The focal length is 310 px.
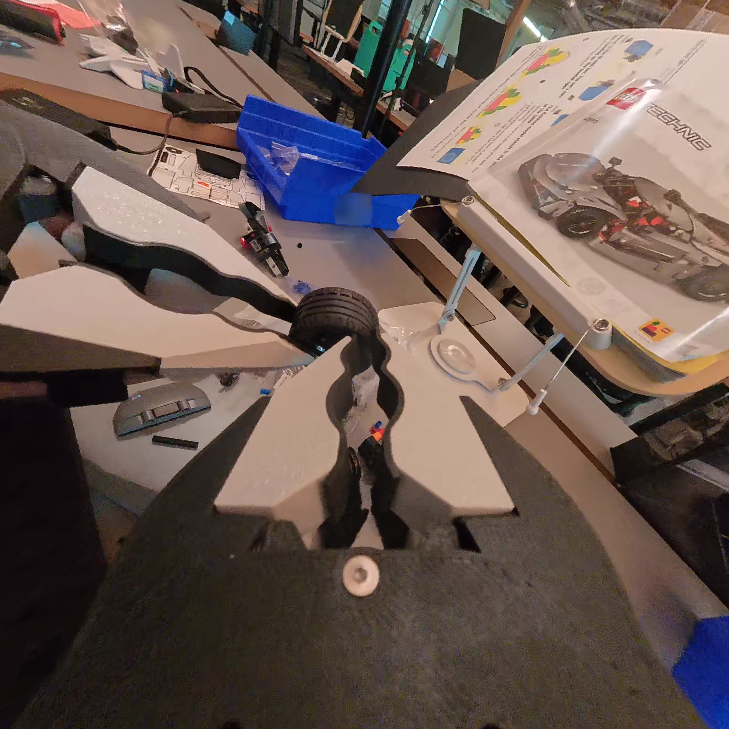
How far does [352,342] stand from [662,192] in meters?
0.344

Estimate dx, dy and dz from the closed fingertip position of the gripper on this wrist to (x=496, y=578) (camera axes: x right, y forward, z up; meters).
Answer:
(0.021, -0.103, -0.049)

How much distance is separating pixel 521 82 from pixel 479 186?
0.225 meters

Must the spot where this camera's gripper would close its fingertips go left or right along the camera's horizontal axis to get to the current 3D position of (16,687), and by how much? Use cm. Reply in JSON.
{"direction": "left", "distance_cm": 15.0}

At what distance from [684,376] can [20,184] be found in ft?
1.220

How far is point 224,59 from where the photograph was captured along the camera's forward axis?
2.889ft

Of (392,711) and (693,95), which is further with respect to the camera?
(693,95)

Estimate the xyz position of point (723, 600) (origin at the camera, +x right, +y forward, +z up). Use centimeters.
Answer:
(42.1, 35.8, -27.7)

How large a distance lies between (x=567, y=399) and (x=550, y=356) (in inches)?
4.17

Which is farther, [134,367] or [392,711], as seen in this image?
[134,367]

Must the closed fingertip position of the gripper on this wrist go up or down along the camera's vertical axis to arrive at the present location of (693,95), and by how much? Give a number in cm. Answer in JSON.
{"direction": "up", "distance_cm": 26.5}

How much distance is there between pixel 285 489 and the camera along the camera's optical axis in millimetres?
67

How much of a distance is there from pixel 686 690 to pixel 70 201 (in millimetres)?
504

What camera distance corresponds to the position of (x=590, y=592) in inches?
2.01

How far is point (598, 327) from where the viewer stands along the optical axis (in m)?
0.254

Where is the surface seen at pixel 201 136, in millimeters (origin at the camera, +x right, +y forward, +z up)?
(-296, 555, 413)

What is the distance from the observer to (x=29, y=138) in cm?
10.3

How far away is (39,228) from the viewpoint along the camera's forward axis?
0.309 metres

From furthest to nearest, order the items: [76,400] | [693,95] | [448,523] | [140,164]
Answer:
[140,164]
[693,95]
[76,400]
[448,523]

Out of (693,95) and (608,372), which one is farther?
(693,95)

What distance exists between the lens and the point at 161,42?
2.448 ft

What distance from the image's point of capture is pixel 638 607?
1.011 ft

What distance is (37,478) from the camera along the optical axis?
17.7 centimetres

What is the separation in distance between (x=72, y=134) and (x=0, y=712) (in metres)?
0.233

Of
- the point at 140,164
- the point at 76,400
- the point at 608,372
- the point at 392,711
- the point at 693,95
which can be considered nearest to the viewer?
the point at 392,711

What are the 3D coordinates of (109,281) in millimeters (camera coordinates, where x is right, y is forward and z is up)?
(-86, 104, 28)

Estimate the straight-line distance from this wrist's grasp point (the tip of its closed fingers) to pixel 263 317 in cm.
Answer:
16.7
